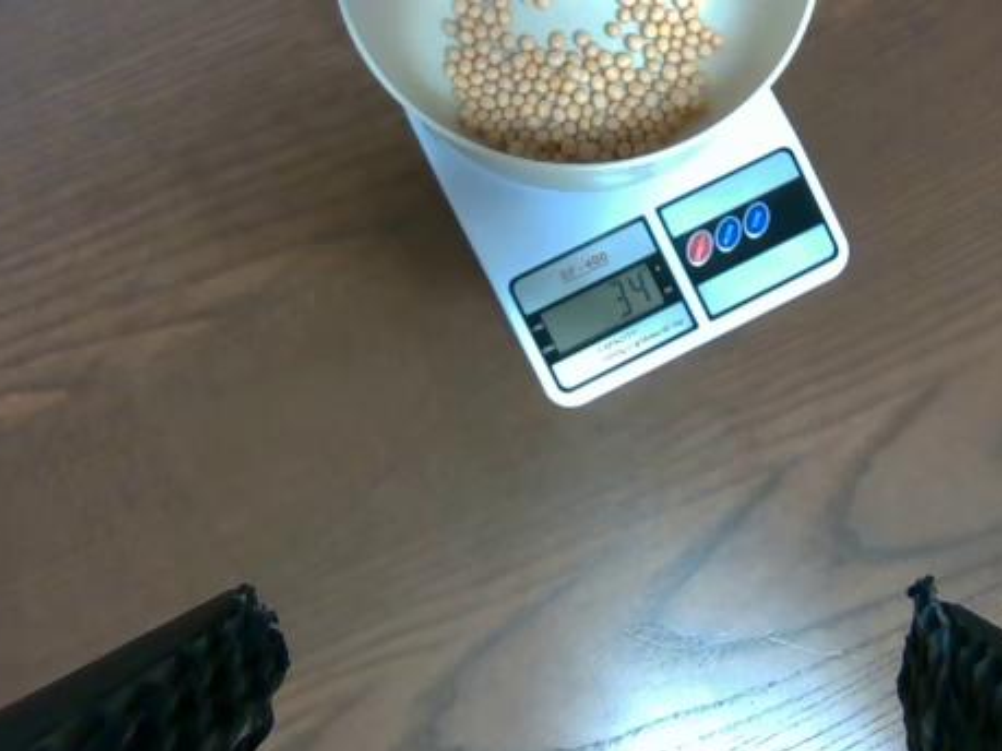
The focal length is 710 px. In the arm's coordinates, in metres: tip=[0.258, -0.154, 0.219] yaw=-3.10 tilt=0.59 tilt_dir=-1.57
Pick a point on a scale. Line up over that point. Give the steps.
Scale: at (634, 269)
Going straight down, the gripper lands at: (585, 533)
Gap right in the picture ≈ 0.021 m
Gap up in the picture ≈ 0.116 m
Picture right, in the arm's axes = (cos(yaw), sin(yaw)) = (cos(-3.10), sin(-3.10)) = (-0.999, -0.042)
Picture up, in the arm's axes = (-sin(yaw), cos(yaw)) = (0.042, -0.999)
Move = gap right · picture right + gap up · picture up = 0.021 · (-0.999, -0.042) + 0.116 · (0.042, -0.999) = (-0.016, -0.117) m
New position = tip + move = (0.258, -0.154) + (-0.016, -0.117) = (0.242, -0.271) m
Length of the move = √((-0.016)² + (-0.117)²) = 0.118 m
Lined up before moving (within 0.02 m)? 0.118 ≥ 0.02, so no
